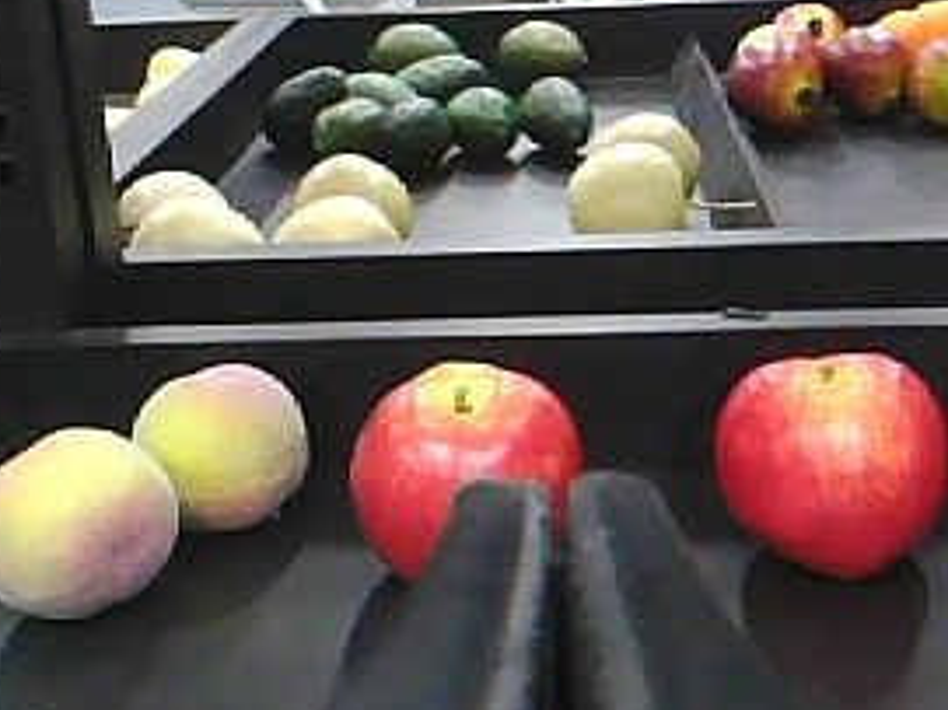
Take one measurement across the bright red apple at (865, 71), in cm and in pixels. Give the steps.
Actual size ≈ 7.4 cm
Edges: (865, 26), (865, 113)
Size in the image = 113 − 26 = 87 px
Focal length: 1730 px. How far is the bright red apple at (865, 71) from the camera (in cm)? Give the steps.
Depth = focal length × actual size / size in the image = 1730 × 7.4 / 87 = 147.1 cm
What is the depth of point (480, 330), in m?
0.836
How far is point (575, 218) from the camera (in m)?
1.091
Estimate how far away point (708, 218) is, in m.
1.165
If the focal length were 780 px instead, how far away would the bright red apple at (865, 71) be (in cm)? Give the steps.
Depth = focal length × actual size / size in the image = 780 × 7.4 / 87 = 66.3 cm
